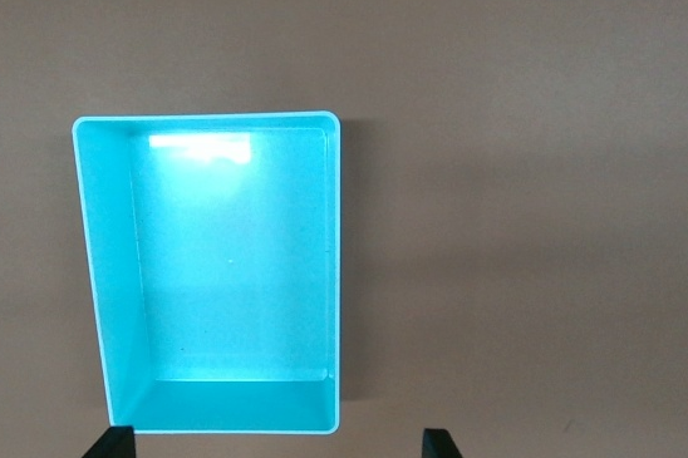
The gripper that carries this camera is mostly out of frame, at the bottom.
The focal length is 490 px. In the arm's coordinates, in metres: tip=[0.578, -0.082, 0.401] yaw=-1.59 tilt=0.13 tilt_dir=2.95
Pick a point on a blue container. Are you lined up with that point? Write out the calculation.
Blue container: pixel (211, 210)
Where the gripper would land: (307, 251)
Offset right in the image ≈ -0.108 m
Offset up in the image ≈ 0.050 m
Image right, in the arm's axes = (cos(yaw), sin(yaw)) = (cos(-1.59), sin(-1.59)) = (-0.019, -1.000)
Image up, in the arm's axes = (-sin(yaw), cos(yaw)) = (1.000, -0.019)
Move = offset right × image right + offset up × image up = -0.108 × (-0.019, -1.000) + 0.050 × (1.000, -0.019) = (0.052, 0.107) m
Target = tip + move = (0.578, -0.082) + (0.052, 0.107) = (0.630, 0.025) m
Length of the move = √(0.052² + 0.107²) = 0.119 m
Lined up (within 0.02 m)? 0.119 ≥ 0.02, so no
